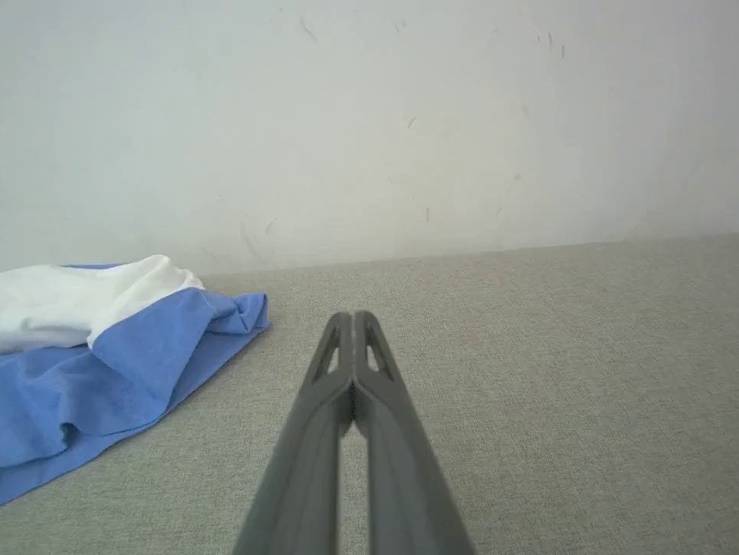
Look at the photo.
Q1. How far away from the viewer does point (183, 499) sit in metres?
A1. 0.21 meters

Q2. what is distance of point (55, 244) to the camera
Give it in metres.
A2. 0.53 meters

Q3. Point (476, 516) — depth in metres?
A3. 0.20 meters

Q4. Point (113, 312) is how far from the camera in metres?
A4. 0.26 meters

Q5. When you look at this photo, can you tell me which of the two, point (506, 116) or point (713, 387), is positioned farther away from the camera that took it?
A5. point (506, 116)

